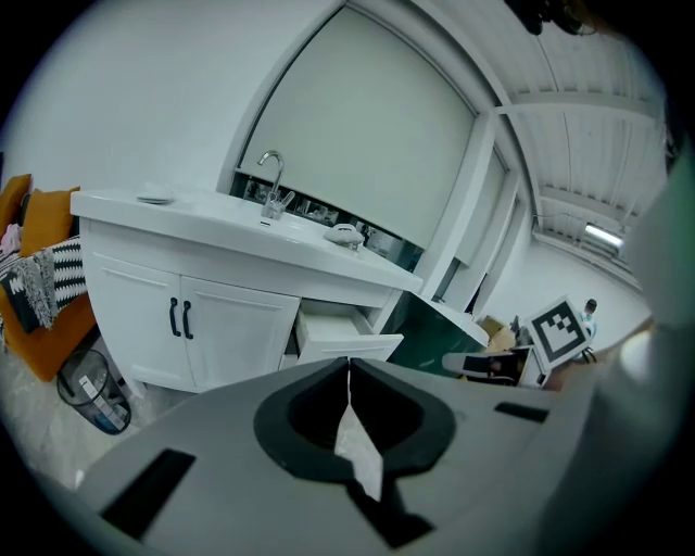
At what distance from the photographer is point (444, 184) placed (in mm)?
1247

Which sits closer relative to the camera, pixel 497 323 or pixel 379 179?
pixel 379 179

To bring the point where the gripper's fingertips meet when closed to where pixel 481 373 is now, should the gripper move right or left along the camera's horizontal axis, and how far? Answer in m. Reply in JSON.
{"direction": "right", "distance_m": 0.155}

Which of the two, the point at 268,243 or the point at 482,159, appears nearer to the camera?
the point at 268,243

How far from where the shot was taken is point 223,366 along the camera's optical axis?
1.372 ft

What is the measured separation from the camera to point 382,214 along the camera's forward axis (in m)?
1.160

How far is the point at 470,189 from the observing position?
1186mm

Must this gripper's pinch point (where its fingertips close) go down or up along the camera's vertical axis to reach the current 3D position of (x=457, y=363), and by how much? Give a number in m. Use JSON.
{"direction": "down", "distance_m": 0.060}

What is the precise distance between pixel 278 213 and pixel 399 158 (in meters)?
0.966

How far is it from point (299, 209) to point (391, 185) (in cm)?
68.3

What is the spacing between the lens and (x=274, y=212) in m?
0.648

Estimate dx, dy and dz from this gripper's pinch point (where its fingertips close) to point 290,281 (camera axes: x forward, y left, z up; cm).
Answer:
(28.4, 14.9, 4.4)

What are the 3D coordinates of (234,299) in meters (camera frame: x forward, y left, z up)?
(0.354, 0.277, -0.052)

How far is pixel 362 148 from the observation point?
0.903 m

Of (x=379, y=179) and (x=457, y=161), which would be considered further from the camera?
(x=457, y=161)

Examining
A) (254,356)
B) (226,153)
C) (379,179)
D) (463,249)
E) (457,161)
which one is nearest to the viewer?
(254,356)

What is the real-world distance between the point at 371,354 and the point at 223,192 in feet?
3.275

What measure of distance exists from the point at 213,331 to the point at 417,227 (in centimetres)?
148.8

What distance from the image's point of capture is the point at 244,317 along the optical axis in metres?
0.386

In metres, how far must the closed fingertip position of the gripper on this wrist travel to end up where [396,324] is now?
0.990

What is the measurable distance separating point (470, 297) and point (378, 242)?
1.489 meters

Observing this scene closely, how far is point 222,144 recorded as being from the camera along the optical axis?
496 mm

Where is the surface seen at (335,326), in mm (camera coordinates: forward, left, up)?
(565, 43, -171)

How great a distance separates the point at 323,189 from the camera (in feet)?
3.076

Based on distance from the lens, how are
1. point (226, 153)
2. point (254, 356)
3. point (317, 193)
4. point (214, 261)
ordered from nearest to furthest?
point (214, 261) → point (254, 356) → point (226, 153) → point (317, 193)

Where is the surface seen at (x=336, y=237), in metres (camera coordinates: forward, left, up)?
(0.758, 0.053, 0.192)

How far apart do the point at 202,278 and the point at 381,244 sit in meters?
1.646
